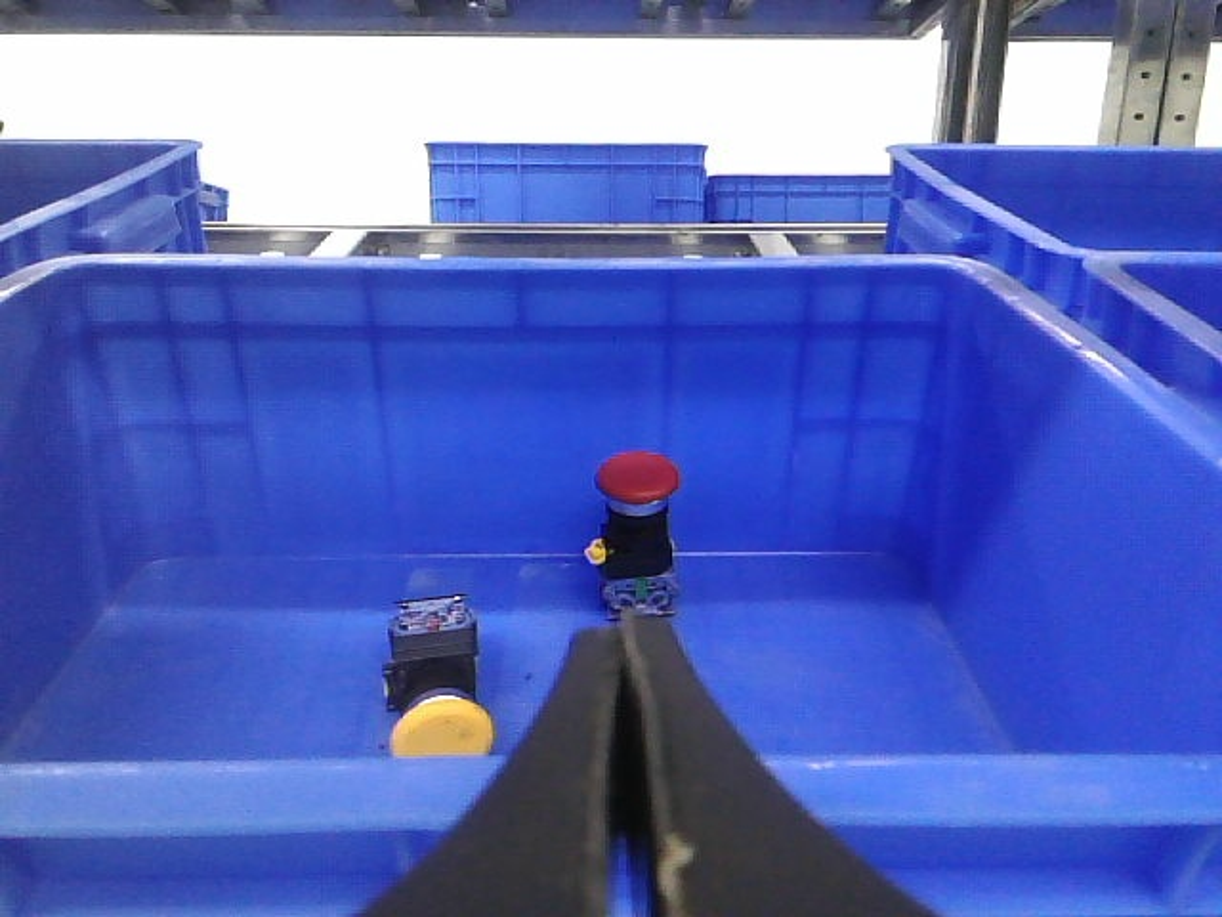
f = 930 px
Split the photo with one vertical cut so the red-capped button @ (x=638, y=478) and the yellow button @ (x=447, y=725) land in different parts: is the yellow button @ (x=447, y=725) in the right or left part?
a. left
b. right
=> a.
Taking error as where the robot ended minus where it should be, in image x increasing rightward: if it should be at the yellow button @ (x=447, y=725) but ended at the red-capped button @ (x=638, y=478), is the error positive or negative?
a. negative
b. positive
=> b.
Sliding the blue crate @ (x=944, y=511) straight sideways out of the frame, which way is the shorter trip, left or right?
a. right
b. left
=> a.
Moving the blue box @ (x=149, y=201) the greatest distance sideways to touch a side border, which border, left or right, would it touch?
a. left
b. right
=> b.
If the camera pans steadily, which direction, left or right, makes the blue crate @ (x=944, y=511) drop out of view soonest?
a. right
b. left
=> b.
